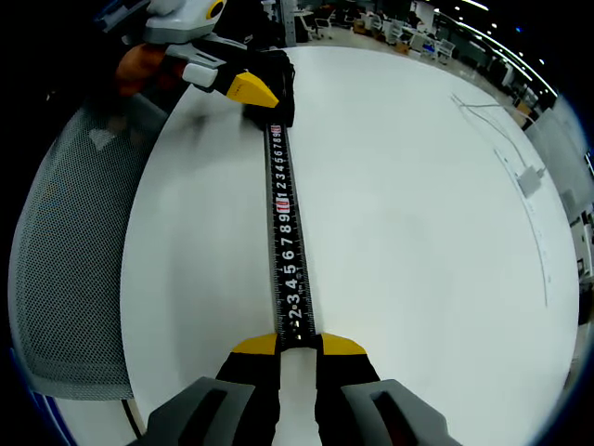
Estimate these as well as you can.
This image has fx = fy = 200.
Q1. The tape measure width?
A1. 2 cm

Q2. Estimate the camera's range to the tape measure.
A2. 11 cm

